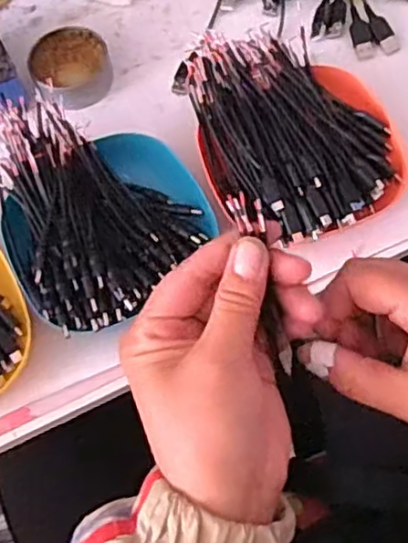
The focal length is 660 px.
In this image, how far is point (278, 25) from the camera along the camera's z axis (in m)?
0.544

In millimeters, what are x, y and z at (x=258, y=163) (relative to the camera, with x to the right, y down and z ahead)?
(37, -74, 447)

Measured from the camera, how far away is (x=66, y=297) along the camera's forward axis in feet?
1.384

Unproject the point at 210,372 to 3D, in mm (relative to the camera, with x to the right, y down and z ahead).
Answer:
(3, 42, 277)

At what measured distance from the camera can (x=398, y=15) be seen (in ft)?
1.762

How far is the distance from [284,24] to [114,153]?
0.187 meters

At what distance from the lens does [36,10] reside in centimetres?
58.0

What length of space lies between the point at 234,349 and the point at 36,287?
0.196m

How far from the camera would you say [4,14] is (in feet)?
1.908

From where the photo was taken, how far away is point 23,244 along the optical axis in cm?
44.8

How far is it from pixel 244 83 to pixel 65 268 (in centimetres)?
18.7

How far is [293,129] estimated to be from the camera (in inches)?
18.30

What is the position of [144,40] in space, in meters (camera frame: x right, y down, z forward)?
(-0.051, -0.197, 0.557)

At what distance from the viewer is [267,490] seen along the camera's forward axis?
289 mm

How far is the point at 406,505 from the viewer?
1.641 ft
